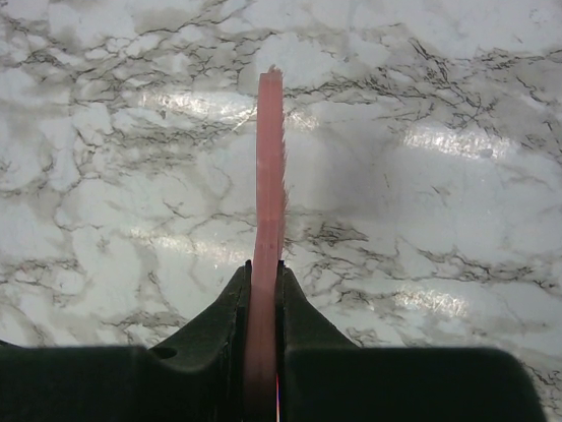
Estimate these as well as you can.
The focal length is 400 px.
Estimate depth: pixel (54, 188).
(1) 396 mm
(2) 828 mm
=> 1
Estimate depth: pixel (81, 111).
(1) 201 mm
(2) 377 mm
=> 2
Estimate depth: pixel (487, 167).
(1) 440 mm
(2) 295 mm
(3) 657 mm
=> 2
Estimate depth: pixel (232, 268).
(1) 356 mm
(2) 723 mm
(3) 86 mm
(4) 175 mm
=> 1
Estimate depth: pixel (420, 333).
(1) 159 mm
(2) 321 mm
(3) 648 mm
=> 2
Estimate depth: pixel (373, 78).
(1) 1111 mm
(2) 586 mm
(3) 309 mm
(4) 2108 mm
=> 3
